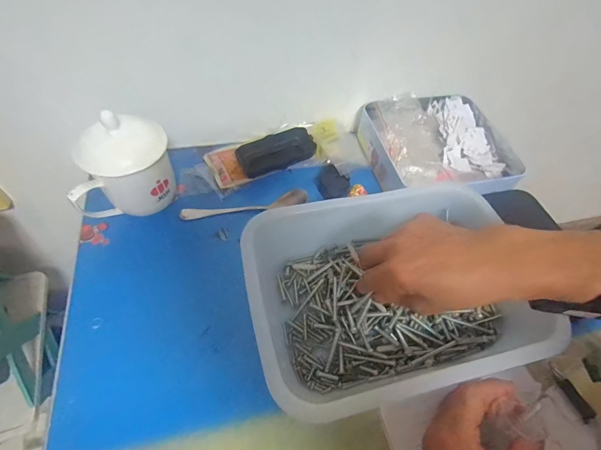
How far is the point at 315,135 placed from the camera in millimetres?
486

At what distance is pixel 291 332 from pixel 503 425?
199 millimetres

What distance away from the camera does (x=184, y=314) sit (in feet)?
1.156

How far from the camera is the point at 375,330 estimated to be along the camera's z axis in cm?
34.6

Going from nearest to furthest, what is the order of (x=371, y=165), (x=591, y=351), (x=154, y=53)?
(x=591, y=351)
(x=371, y=165)
(x=154, y=53)

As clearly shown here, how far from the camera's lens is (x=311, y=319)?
0.351 meters

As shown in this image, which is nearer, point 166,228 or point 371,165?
point 166,228

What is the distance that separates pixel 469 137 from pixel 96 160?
0.499 m

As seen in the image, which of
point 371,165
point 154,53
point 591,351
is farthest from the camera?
point 154,53

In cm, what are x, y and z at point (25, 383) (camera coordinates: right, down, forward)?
(-37.7, 21.9, 44.3)

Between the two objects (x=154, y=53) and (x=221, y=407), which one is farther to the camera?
(x=154, y=53)

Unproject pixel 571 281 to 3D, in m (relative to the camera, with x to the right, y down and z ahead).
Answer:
(0.199, 0.042, 0.235)

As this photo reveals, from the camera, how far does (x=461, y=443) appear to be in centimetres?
23.0

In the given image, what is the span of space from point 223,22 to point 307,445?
0.771 m

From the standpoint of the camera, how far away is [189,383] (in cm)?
31.5

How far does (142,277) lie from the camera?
1.232 feet

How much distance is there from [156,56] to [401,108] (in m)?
0.507

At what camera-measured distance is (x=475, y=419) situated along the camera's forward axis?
0.794 feet

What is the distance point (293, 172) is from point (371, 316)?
0.738 ft

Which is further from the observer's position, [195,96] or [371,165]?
[195,96]

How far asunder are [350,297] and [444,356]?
11.3cm

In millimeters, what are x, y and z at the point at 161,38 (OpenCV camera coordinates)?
(-276, -371, 679)

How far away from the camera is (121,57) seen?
64.3cm
